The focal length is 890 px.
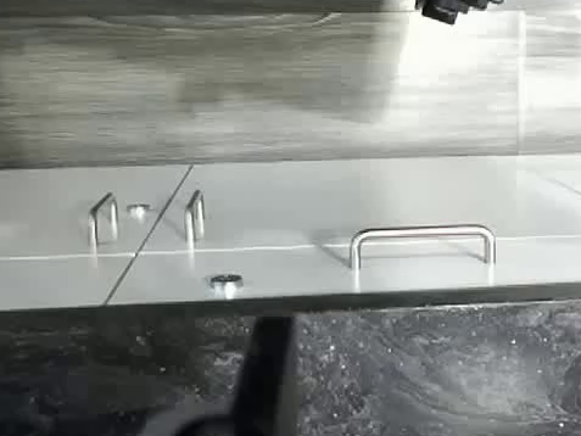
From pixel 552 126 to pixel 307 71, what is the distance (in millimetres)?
322

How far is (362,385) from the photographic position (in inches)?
22.37

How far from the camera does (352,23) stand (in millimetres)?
1103

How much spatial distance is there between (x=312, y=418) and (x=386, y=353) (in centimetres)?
6.4

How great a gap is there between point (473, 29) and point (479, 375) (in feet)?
2.105

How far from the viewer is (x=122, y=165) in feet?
3.719

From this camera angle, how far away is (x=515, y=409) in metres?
0.576

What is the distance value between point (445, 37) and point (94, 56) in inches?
16.84

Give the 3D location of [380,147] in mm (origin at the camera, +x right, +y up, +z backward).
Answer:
(115, 89, -1133)

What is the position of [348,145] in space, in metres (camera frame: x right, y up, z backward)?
(0.075, 0.091, -1.132)

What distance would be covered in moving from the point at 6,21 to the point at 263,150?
0.337 meters

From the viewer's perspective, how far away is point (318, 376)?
1.858 feet

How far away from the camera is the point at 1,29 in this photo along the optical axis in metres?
1.102

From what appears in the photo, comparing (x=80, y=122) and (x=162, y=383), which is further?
(x=80, y=122)

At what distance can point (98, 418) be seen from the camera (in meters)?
0.612

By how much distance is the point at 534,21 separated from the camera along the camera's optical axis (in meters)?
1.105

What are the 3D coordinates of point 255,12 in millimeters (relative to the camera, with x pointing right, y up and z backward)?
(-41, 248, -1099)

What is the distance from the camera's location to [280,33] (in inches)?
43.46

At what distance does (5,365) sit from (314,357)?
0.680 feet
